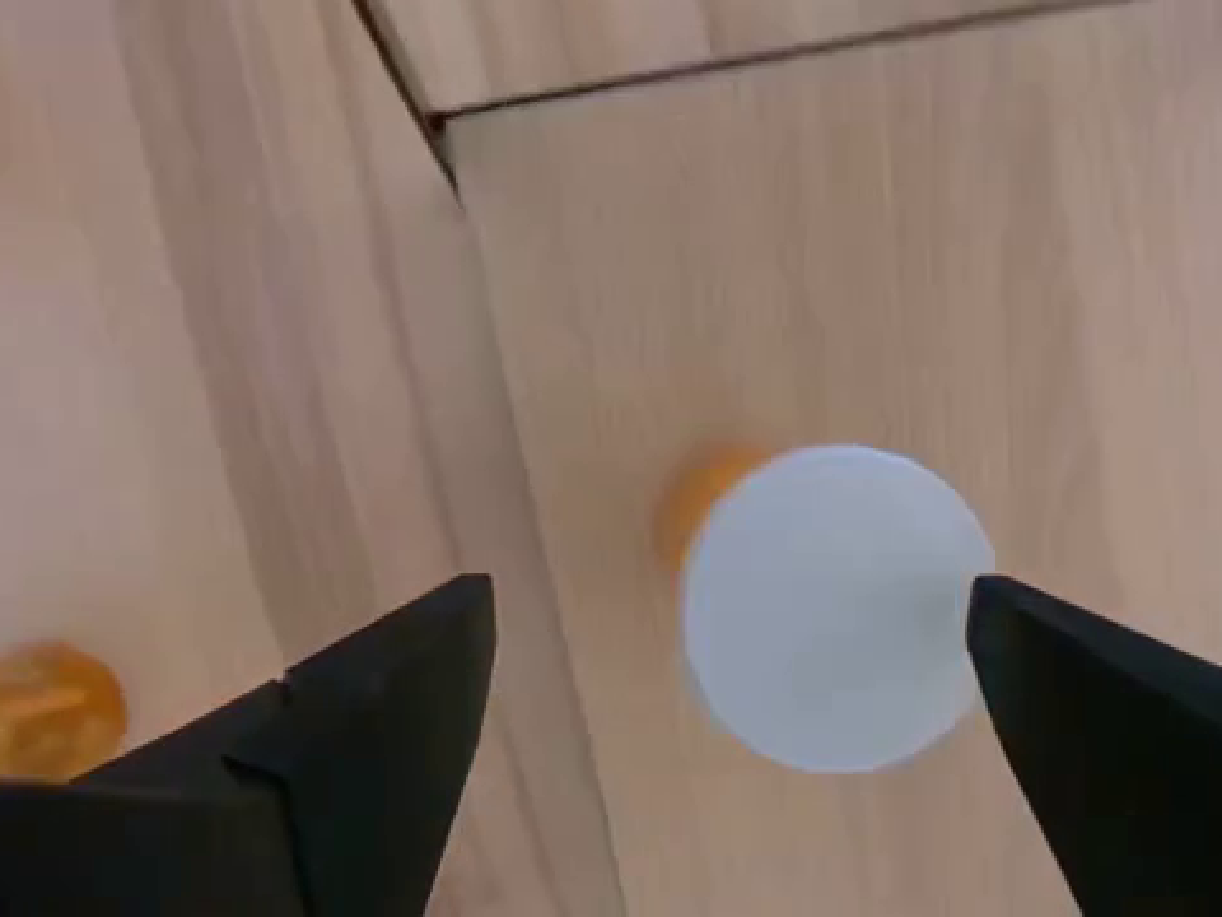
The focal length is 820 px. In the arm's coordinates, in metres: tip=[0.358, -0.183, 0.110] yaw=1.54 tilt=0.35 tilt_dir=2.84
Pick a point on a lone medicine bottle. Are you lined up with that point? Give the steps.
Lone medicine bottle: pixel (828, 607)
Spot straight below the gripper: (740, 600)
Error right in the image ≈ 0.013 m
Error up in the image ≈ -0.001 m
Image right, in the arm's axes = (cos(yaw), sin(yaw)) = (cos(1.54), sin(1.54)) = (0.031, 1.000)
Image up, in the arm's axes = (-sin(yaw), cos(yaw)) = (-1.000, 0.031)
Move = error right × image right + error up × image up = 0.013 × (0.031, 1.000) + (-0.001) × (-1.000, 0.031) = (0.001, 0.013) m
Goal = tip + move = (0.358, -0.183) + (0.001, 0.013) = (0.359, -0.170) m
Distance to move = √(0.001² + 0.013²) = 0.013 m
Lined up (within 0.02 m)? 0.013 < 0.02, so yes
